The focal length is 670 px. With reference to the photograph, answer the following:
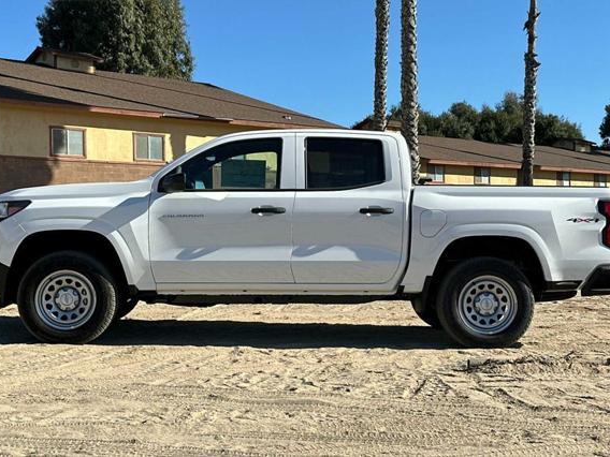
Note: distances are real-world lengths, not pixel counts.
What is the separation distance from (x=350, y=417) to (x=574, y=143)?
4487 centimetres

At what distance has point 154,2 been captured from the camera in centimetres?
4114

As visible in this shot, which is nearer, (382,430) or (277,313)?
(382,430)

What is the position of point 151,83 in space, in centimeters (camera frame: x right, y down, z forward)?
(-631, -600, 2753)

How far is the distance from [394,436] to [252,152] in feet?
11.3

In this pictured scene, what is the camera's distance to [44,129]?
800 inches

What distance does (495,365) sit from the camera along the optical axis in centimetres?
564

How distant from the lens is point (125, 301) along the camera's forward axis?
6901 millimetres

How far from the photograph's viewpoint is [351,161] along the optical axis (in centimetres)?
661

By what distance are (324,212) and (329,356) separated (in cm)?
135

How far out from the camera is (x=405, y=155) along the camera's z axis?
6.63 metres

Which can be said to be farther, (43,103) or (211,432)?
(43,103)

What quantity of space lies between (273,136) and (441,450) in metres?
3.67

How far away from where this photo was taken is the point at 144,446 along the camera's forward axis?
12.7 feet

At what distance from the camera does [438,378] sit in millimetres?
5400

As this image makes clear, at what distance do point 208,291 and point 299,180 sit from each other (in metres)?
1.39

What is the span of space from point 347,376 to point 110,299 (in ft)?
8.19

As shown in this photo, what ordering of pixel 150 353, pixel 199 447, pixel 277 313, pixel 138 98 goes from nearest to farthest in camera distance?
pixel 199 447 < pixel 150 353 < pixel 277 313 < pixel 138 98

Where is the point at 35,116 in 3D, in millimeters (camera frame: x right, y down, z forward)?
(-8117, -3386, 20117)

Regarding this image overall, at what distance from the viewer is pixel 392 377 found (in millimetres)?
5445

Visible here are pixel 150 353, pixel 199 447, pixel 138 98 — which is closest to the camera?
pixel 199 447

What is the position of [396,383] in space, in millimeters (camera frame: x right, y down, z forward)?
(720, 1217, 5242)

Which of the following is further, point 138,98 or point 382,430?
point 138,98
